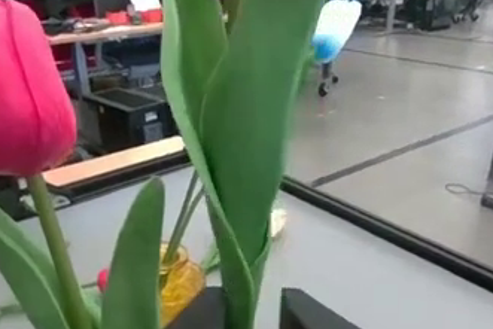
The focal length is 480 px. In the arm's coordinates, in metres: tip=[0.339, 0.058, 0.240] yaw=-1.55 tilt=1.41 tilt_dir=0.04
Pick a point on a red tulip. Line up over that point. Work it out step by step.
Red tulip: at (2, 84)
Where the gripper would land: (256, 303)
Offset right in the picture ≈ -0.049 m
Offset up in the picture ≈ 0.015 m
Picture right, in the arm's axes = (cos(yaw), sin(yaw)) = (cos(-1.55), sin(-1.55)) = (0.021, -1.000)
Picture up, in the arm's axes = (-sin(yaw), cos(yaw)) = (1.000, 0.021)
Move = offset right × picture right + offset up × picture up = -0.049 × (0.021, -1.000) + 0.015 × (1.000, 0.021) = (0.014, 0.049) m
Goal = tip + move = (0.339, 0.058) + (0.014, 0.049) = (0.353, 0.107) m
Distance to move = √(0.014² + 0.049²) = 0.051 m
Lined up before the move (within 0.02 m)? 0.051 ≥ 0.02, so no
